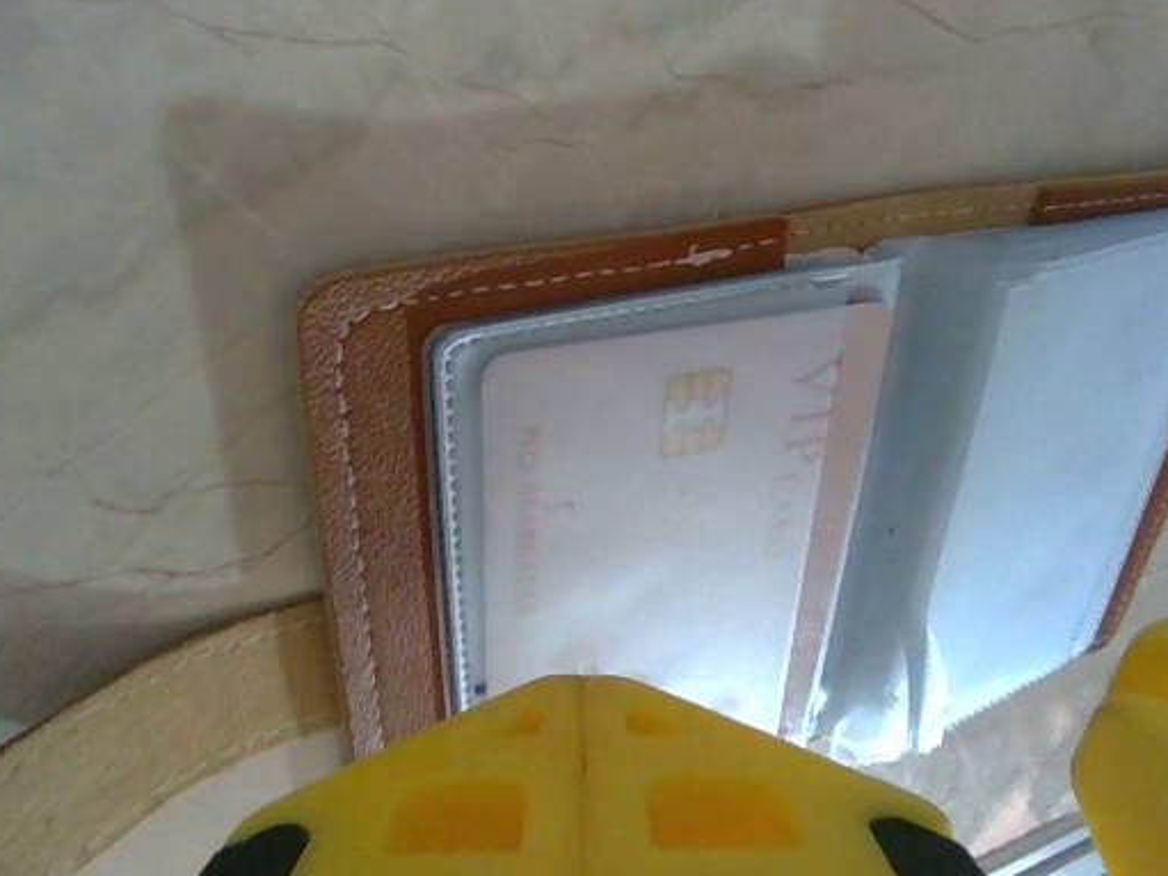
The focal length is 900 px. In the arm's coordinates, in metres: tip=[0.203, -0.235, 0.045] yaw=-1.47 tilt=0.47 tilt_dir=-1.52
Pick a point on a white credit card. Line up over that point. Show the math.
White credit card: at (636, 522)
Going straight down, the gripper lands at: (509, 611)
Offset right in the image ≈ 0.017 m
Offset up in the image ≈ 0.008 m
Image right, in the arm's axes = (cos(yaw), sin(yaw)) = (cos(-1.47), sin(-1.47)) = (0.101, -0.995)
Image up, in the arm's axes = (-sin(yaw), cos(yaw)) = (0.995, 0.101)
Move = offset right · image right + offset up · image up = 0.017 · (0.101, -0.995) + 0.008 · (0.995, 0.101) = (0.010, -0.016) m
New position = tip + move = (0.203, -0.235) + (0.010, -0.016) = (0.213, -0.251) m
Length of the move = √(0.010² + (-0.016)²) = 0.019 m
Lined up before moving (within 0.02 m)? 0.019 < 0.02, so yes
